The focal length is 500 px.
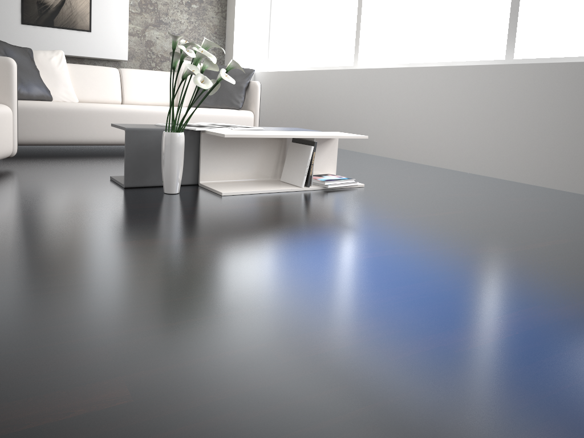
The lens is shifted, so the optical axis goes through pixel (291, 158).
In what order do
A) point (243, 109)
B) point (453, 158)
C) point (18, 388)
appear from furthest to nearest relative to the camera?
point (243, 109), point (453, 158), point (18, 388)

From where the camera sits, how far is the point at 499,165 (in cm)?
385

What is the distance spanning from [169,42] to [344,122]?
9.48ft

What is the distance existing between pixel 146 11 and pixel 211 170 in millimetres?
4568

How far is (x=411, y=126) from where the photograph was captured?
15.2 feet

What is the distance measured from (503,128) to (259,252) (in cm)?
282

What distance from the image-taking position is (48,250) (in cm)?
156

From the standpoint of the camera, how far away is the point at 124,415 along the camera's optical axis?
2.59 ft

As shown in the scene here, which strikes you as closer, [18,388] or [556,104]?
[18,388]

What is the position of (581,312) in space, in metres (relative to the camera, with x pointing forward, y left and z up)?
(1.32, -0.76, -0.40)

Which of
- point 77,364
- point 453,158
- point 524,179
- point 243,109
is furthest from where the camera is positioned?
point 243,109

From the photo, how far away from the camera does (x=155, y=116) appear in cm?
417

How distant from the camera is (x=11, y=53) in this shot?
12.4ft

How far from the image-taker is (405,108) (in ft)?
15.4

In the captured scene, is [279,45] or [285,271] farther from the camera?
[279,45]

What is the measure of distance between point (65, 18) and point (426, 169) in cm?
450

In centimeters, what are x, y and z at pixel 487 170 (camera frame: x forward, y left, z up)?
(395, -154, -9)

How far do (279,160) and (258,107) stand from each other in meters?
1.74

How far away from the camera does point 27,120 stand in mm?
3645

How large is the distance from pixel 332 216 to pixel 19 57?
2966 mm

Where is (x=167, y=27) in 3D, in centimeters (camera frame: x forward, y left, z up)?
(682, 168, 178)

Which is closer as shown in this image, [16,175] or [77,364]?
[77,364]

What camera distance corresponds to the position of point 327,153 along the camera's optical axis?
3263mm
